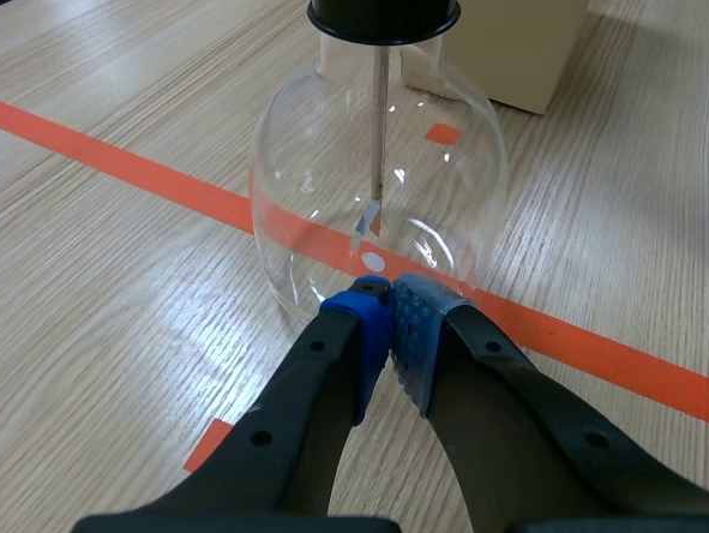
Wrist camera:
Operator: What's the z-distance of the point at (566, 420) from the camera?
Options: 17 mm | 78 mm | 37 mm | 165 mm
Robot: 78 mm
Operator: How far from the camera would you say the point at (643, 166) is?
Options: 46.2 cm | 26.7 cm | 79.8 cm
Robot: 26.7 cm
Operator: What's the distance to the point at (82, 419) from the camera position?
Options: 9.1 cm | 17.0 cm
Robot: 17.0 cm
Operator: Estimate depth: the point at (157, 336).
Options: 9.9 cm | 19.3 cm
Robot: 19.3 cm
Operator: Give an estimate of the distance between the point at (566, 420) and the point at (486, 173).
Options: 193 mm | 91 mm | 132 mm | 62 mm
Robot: 193 mm
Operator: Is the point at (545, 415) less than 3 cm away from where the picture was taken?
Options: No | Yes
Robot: No
